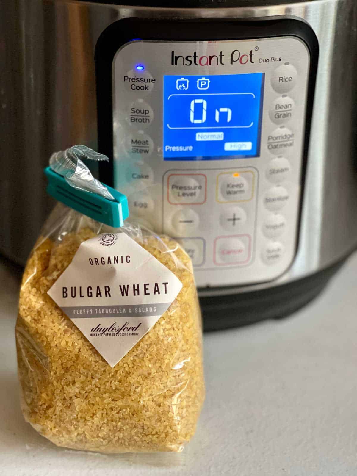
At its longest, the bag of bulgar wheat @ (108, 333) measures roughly 17 cm.
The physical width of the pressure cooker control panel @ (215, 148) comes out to 12 cm.
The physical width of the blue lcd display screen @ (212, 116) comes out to 6 cm.
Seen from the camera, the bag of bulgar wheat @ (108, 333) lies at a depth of 51 cm.
